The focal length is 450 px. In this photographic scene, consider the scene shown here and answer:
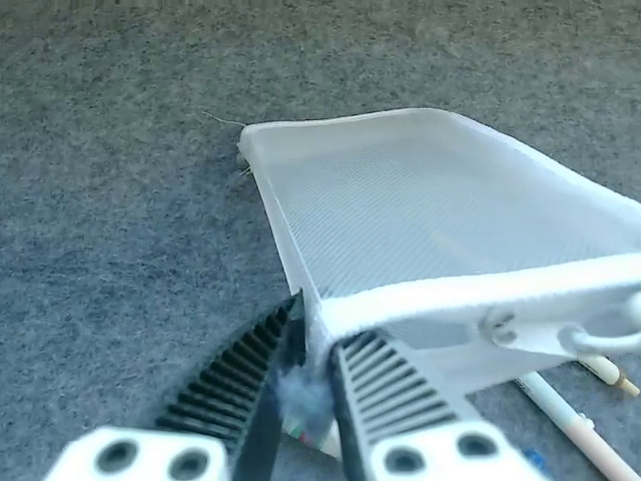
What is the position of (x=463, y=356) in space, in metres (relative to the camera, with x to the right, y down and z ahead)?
(0.043, 0.035, 0.139)

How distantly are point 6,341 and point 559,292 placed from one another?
26.2 centimetres

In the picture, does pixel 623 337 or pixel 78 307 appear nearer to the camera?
pixel 623 337

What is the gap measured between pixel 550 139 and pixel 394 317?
0.251m

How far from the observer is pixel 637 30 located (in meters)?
0.360

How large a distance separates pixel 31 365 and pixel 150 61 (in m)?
0.206

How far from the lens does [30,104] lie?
29.6 cm

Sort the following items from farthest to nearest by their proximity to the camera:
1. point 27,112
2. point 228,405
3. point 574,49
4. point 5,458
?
point 574,49
point 27,112
point 5,458
point 228,405

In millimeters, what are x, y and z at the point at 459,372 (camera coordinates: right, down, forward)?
(44, 42, 144)

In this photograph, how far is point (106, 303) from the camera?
0.250 meters

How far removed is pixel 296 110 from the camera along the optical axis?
305 mm

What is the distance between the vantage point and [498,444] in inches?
3.10

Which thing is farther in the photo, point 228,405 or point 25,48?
point 25,48

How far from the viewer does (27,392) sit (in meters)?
0.231

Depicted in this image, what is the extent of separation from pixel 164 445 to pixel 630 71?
15.93 inches

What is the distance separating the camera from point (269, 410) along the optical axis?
0.335ft

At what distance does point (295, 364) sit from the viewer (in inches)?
4.75
